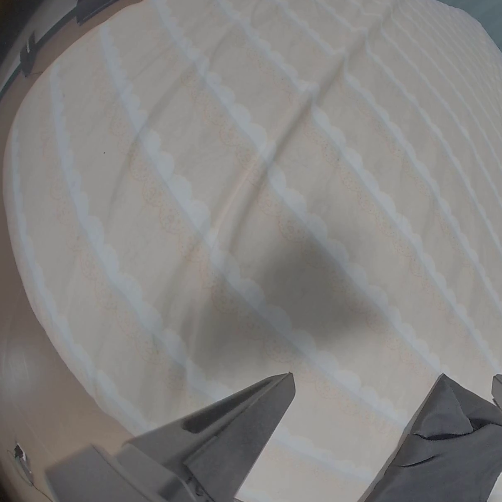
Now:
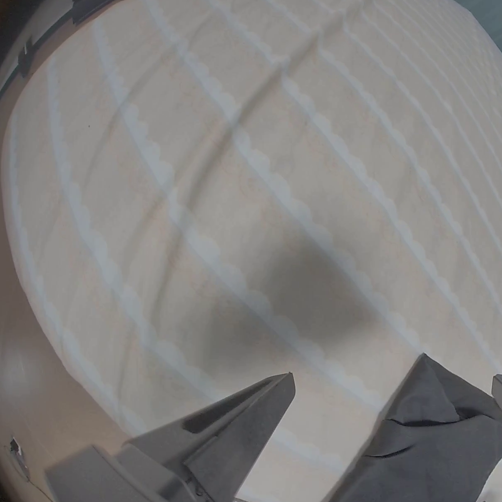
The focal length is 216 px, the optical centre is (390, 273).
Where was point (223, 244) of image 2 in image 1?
[267, 287]
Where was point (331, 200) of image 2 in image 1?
[366, 238]
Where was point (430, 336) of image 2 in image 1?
[448, 357]
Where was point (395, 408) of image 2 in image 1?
[419, 424]
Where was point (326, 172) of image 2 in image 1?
[360, 210]
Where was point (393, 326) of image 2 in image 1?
[419, 352]
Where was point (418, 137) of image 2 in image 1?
[439, 168]
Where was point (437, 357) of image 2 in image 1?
[454, 376]
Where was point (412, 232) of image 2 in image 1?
[435, 263]
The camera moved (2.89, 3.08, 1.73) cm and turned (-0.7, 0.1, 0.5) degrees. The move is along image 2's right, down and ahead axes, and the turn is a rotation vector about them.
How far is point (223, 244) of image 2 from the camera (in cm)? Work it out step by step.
Same point in image 1: (267, 287)
Lens distortion: too large to triangulate
Estimated depth ≈ 13.5 cm
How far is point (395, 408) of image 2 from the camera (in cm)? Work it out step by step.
Same point in image 1: (419, 424)
Lens distortion: too large to triangulate
Estimated depth ≈ 20.2 cm
